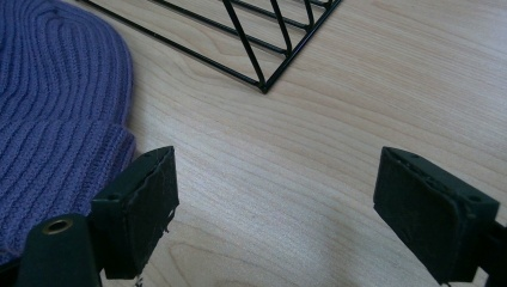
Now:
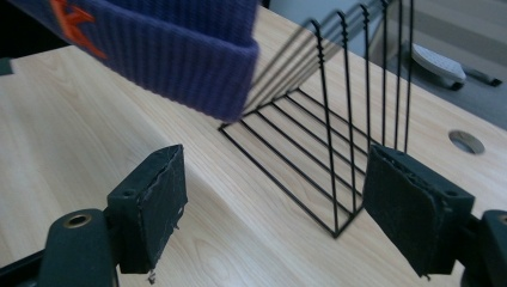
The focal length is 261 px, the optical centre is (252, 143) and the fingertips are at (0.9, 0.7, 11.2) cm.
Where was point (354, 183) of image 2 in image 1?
[279, 11]
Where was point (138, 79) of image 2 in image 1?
out of view
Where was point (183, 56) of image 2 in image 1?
out of view
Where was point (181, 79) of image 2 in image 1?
out of view
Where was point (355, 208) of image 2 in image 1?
[291, 48]
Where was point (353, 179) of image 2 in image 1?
[275, 7]
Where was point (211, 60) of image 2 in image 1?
out of view
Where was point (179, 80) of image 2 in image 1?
out of view
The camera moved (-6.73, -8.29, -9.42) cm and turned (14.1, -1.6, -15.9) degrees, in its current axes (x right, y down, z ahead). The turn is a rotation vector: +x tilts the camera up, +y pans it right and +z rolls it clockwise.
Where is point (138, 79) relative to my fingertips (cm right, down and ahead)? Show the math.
In image 1: out of view, so can't triangulate
Estimated depth: about 18.2 cm
Right of the camera: about -8.1 cm
Down from the camera: about -4.5 cm
From the fingertips = (right, down, depth) - fingertips = (-8.1, -4.5, 18.2) - (0.9, 0.7, 11.2) = (-9.0, -5.2, 7.0) cm
Would closing now pinch that exact spot? no
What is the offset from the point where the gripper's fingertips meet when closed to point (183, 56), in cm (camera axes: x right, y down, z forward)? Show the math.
In image 1: out of view, so can't triangulate
Estimated depth: about 16.2 cm
Right of the camera = (x - centre x) * depth / focal length = (183 - 252) * 16.2 / 261 = -4.3 cm
Down from the camera = (y - centre y) * depth / focal length = (56 - 143) * 16.2 / 261 = -5.4 cm
From the fingertips = (right, down, depth) - fingertips = (-4.3, -5.4, 16.2) - (0.9, 0.7, 11.2) = (-5.2, -6.1, 5.0) cm
Would closing now pinch that exact spot? no
